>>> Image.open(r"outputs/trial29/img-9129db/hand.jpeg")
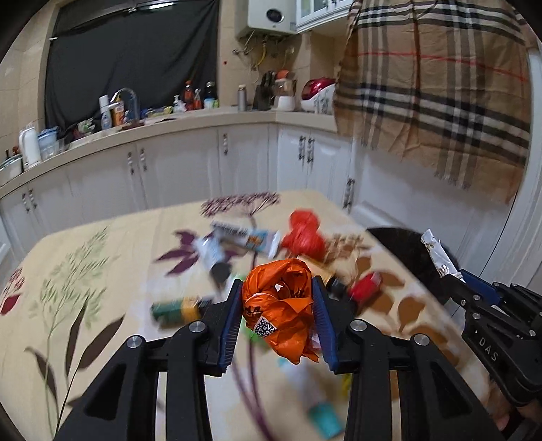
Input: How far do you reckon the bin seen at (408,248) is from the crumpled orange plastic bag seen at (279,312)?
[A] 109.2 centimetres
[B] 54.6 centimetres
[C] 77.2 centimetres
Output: B
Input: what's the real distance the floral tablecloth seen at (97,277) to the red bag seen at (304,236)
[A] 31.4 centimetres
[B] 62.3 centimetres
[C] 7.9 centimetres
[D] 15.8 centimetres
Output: A
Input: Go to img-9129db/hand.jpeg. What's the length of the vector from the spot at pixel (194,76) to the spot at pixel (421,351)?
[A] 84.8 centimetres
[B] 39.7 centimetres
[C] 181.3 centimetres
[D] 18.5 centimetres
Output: C
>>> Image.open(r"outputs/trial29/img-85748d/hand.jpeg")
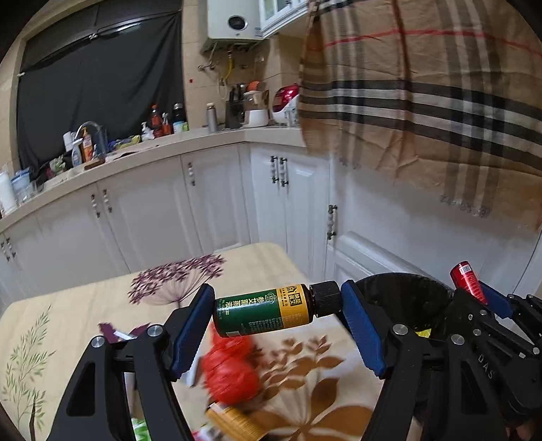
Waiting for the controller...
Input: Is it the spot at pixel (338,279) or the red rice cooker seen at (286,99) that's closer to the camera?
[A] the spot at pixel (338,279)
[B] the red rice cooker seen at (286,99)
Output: A
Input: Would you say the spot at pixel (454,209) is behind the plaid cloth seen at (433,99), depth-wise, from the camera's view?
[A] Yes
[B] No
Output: A
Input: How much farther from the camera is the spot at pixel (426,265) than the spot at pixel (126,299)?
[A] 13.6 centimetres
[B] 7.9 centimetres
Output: A
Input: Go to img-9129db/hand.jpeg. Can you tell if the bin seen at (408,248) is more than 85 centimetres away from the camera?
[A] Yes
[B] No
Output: B
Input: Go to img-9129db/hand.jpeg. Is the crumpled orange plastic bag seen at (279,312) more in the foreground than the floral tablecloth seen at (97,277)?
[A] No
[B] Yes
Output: B
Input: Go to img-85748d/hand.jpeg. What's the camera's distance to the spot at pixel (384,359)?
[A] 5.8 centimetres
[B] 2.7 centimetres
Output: A
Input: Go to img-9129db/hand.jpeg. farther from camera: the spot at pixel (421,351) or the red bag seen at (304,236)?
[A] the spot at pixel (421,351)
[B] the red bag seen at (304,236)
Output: B
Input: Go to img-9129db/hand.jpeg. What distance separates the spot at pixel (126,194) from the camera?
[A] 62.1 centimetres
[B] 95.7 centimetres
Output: B
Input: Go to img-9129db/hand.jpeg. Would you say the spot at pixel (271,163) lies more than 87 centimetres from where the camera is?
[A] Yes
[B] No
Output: A
